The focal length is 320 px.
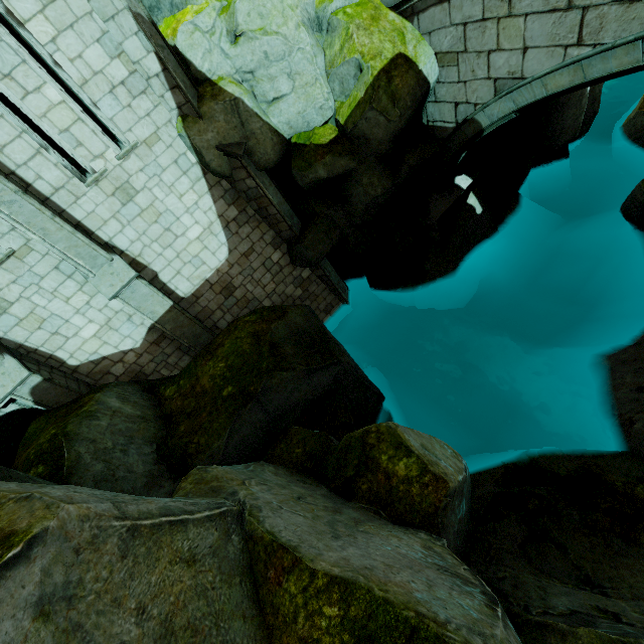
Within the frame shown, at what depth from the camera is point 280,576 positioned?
3.21 metres

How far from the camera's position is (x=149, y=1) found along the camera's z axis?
7199 mm

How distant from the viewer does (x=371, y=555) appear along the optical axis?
11.2 ft

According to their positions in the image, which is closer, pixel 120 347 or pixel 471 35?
pixel 471 35

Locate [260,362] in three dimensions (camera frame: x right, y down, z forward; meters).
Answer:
(-1.50, 0.99, 7.80)

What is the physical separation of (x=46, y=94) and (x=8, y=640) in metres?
8.08

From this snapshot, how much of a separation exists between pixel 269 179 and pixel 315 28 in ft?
11.5

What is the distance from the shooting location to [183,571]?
3055 mm

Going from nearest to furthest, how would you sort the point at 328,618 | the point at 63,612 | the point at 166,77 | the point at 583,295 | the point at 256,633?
the point at 63,612 → the point at 328,618 → the point at 256,633 → the point at 166,77 → the point at 583,295

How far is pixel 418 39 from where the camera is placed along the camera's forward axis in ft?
22.1

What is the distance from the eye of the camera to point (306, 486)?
579 cm

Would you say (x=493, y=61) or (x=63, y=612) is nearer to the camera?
(x=63, y=612)

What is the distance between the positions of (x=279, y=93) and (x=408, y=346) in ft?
32.7

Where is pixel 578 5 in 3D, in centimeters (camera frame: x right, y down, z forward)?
(384, -475, 483)

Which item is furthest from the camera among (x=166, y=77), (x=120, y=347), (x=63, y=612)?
(x=120, y=347)

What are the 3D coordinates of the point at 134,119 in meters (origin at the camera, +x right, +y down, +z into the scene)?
(-4.07, -4.40, 6.99)

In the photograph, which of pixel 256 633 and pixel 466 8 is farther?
pixel 466 8

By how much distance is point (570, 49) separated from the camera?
5266 mm

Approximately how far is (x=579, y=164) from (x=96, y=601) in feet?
63.5

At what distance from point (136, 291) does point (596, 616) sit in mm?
10003

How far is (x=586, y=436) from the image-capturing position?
28.4 ft

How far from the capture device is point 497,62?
615cm

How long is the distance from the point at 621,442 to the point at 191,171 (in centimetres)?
1239
